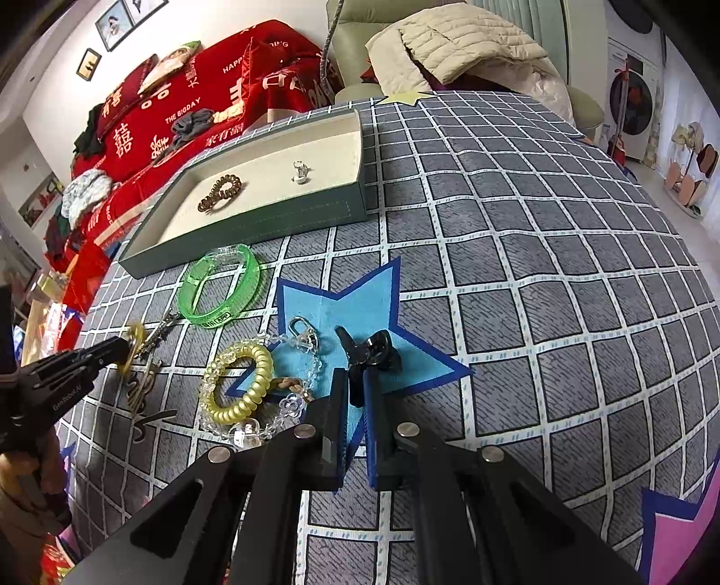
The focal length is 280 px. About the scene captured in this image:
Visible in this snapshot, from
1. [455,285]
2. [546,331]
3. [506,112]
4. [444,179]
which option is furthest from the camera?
[506,112]

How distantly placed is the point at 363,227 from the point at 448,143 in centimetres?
16.3

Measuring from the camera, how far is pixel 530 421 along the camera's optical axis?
10.4 cm

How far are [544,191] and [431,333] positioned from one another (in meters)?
0.175

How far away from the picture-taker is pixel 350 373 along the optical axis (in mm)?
124

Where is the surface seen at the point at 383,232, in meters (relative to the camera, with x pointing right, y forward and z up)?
(0.023, 0.195, 0.054)

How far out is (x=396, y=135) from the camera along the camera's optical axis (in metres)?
0.289

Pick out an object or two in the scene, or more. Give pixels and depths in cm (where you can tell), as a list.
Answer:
- clear bead chain (290,400)
- black clip (371,353): 12.9 cm

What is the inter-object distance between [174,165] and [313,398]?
1.375 m

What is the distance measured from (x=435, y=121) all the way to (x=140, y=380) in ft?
1.441

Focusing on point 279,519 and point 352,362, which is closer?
point 279,519

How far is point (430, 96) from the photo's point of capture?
36.9cm

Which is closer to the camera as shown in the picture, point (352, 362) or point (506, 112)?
point (352, 362)

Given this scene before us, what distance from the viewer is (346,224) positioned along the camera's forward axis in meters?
0.210

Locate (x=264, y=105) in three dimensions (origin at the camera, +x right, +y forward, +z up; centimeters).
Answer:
(-31.4, 76.4, 72.9)

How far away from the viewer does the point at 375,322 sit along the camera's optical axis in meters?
0.156

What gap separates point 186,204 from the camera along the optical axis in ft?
1.069

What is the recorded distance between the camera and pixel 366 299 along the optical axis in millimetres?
166
